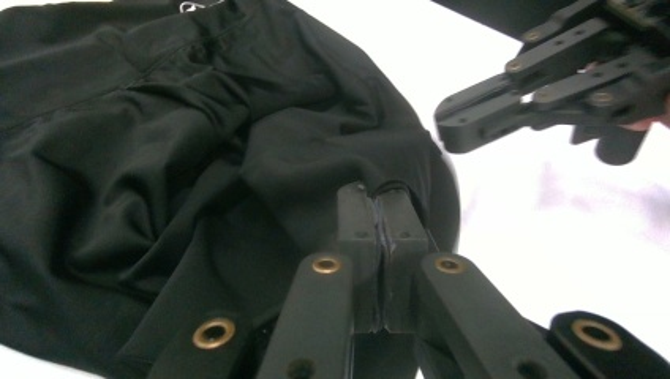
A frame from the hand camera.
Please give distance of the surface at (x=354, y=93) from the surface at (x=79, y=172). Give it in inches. 7.2 in
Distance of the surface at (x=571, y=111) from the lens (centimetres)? 15.7 cm
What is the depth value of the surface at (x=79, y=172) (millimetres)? 188 mm
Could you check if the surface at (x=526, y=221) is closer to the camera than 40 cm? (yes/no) yes
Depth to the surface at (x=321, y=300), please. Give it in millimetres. 64 mm
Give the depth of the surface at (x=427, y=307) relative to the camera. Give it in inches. 2.7 in
